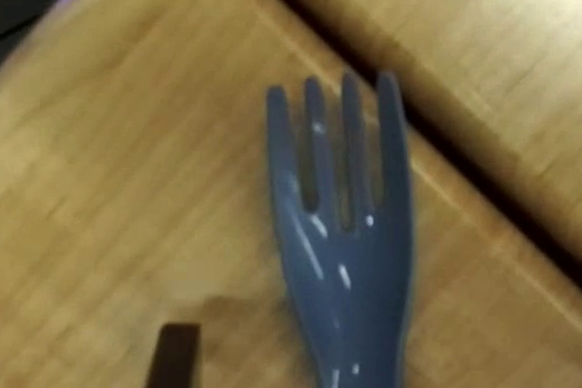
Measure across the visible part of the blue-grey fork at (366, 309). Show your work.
Actual size ≈ 2.2 cm
Endpoints: (293, 314), (409, 307)
Size in the image = √((409 − 293)² + (314 − 307)²) = 116 px
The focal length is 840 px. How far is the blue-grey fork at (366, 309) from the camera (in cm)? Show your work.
Depth = focal length × actual size ÷ size in the image = 840 × 2.2 ÷ 116 = 15.9 cm
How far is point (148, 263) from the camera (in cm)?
17.2
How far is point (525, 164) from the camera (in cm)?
16.2
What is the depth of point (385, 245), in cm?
15.7
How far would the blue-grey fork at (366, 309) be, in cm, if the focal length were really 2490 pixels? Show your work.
Depth = focal length × actual size ÷ size in the image = 2490 × 2.2 ÷ 116 = 47.2 cm
